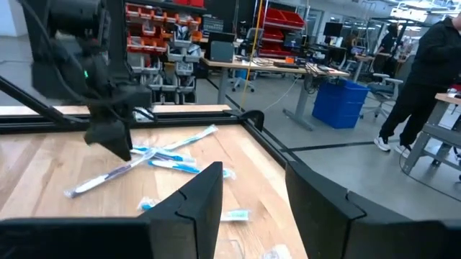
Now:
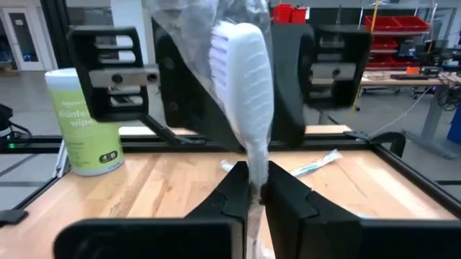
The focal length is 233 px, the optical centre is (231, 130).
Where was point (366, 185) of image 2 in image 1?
[231, 149]
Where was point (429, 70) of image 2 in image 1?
[300, 60]
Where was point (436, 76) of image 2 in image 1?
[304, 66]
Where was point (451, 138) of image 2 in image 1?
[314, 114]
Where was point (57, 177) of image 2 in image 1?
out of view
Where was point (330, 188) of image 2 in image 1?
[205, 153]
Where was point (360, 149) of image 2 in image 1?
[233, 123]
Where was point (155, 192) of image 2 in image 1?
[44, 169]
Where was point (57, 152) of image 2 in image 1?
out of view
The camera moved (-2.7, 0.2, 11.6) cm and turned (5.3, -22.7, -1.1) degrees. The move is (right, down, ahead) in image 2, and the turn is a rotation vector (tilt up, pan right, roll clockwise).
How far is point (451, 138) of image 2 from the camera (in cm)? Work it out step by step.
In image 1: (314, 114)
Lens distortion: small
Corrected for the turn = (314, 114) rotated by (-5.3, 22.7, 1.1) degrees = (443, 138)
Disparity in x = 443 − 451 = -8 px, too small to triangulate
Depth ≈ 260.0 cm
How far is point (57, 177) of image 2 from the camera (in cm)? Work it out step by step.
In image 1: out of view, so can't triangulate
Depth ≈ 47.7 cm
